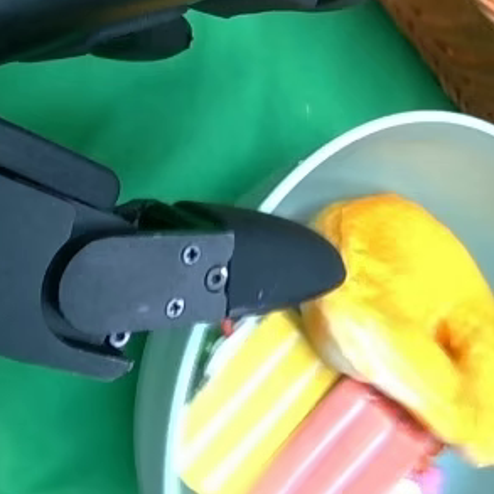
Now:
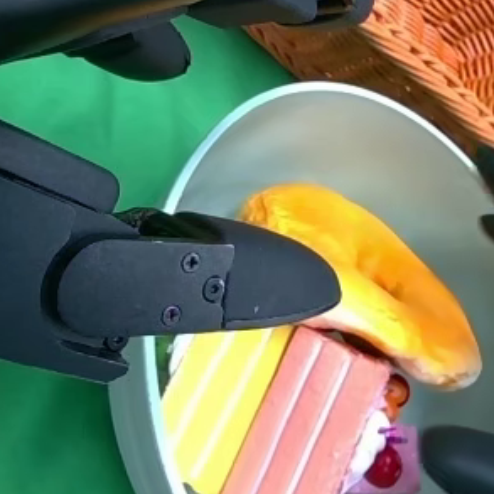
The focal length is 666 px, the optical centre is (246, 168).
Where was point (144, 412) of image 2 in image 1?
[160, 462]
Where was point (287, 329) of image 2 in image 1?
[331, 377]
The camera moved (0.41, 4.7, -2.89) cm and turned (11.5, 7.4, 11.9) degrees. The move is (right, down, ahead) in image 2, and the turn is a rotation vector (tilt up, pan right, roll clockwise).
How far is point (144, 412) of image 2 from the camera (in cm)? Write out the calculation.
Match in image 1: (160, 462)
Lens distortion: small
With the camera's turn undone = (160, 462) rotated by (-11.5, -7.4, -11.9) degrees = (142, 671)
Shift in y = 671 - 412 = 259 px
Pixels from centre = 671 - 168 = 503 px
Depth = (focal length × move down - pixels from centre × move ahead) / shift = (666 × 4.7 - 503 × (-2.89)) / 259 = (3130.2 - (-1453.67)) / 259 = 4583.87 / 259 = 17.7 cm
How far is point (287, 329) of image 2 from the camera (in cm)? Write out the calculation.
Match in image 1: (331, 377)
Lens distortion: small
With the camera's turn undone = (331, 377) rotated by (-11.5, -7.4, -11.9) degrees = (307, 516)
Shift in y = 516 - 329 = 187 px
Pixels from centre = 516 - 168 = 348 px
Depth = (focal length × move down - pixels from centre × move ahead) / shift = (666 × 4.7 - 348 × (-2.89)) / 187 = (3130.2 - (-1005.72)) / 187 = 4135.92 / 187 = 22.1 cm
